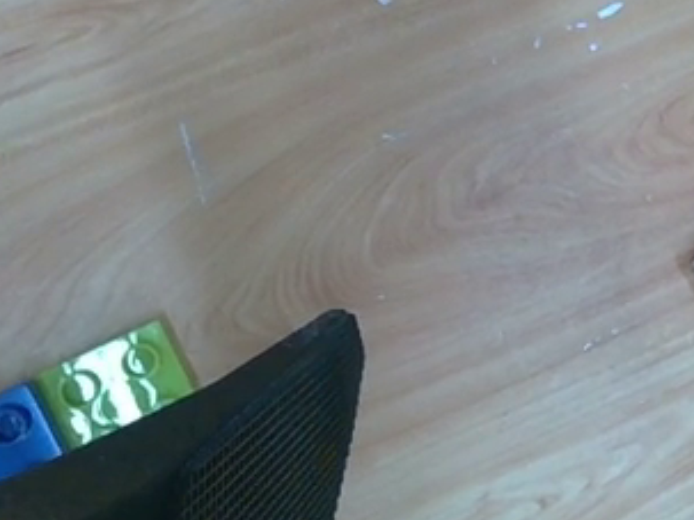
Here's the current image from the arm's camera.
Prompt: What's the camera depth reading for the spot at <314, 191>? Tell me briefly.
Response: 289 mm or so.

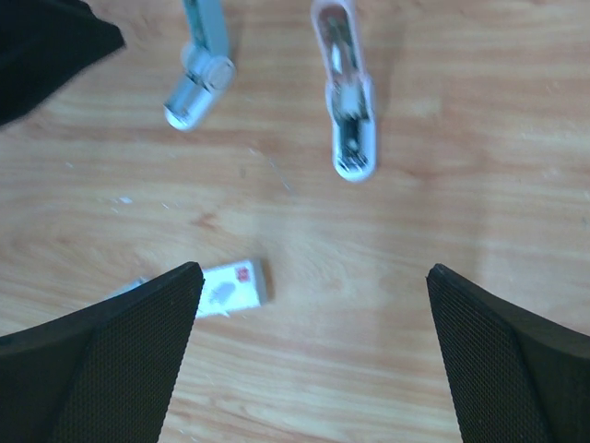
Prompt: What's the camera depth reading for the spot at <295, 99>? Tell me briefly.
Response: 286 mm or so.

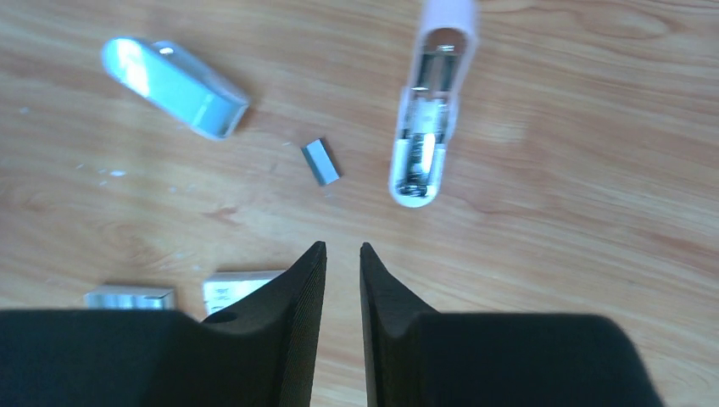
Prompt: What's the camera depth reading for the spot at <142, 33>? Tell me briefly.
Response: 213 mm or so.

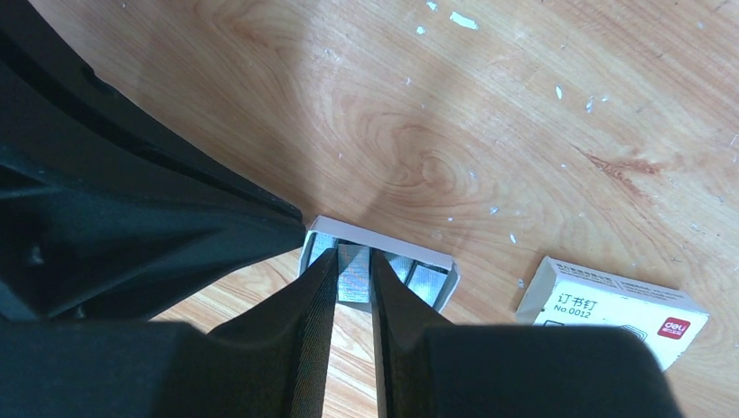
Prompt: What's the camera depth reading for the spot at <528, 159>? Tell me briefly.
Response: 134 mm or so.

